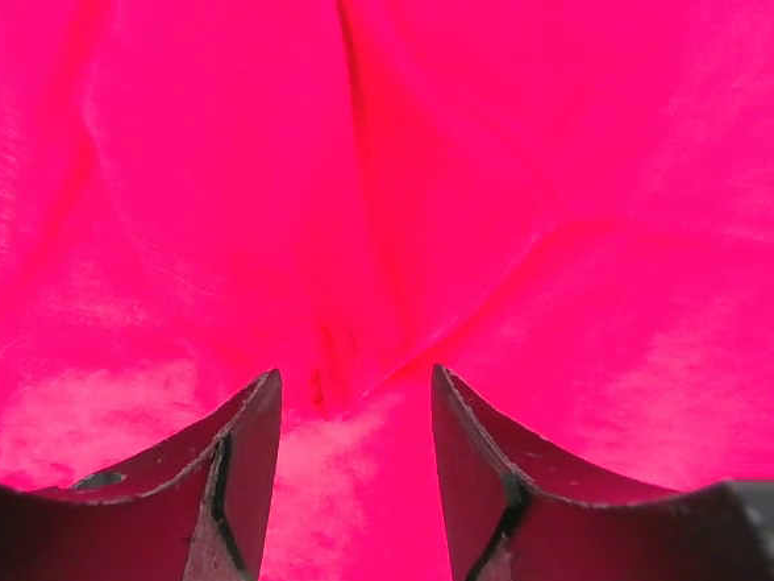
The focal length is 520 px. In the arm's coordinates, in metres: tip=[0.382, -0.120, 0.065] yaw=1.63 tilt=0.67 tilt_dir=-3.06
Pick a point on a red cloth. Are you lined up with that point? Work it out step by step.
Red cloth: pixel (348, 194)
Spot straight below the gripper: (357, 337)
Gap right in the picture ≈ -0.003 m
Gap up in the picture ≈ 0.053 m
Picture right, in the arm's axes = (cos(yaw), sin(yaw)) = (cos(1.63), sin(1.63)) = (-0.059, 0.998)
Picture up, in the arm's axes = (-sin(yaw), cos(yaw)) = (-0.998, -0.059)
Move = gap right · picture right + gap up · picture up = -0.003 · (-0.059, 0.998) + 0.053 · (-0.998, -0.059) = (-0.053, -0.006) m
Target = tip + move = (0.382, -0.120) + (-0.053, -0.006) = (0.329, -0.126) m
Distance to move = √((-0.053)² + (-0.006)²) = 0.053 m
Lined up (within 0.02 m)? 0.053 ≥ 0.02, so no
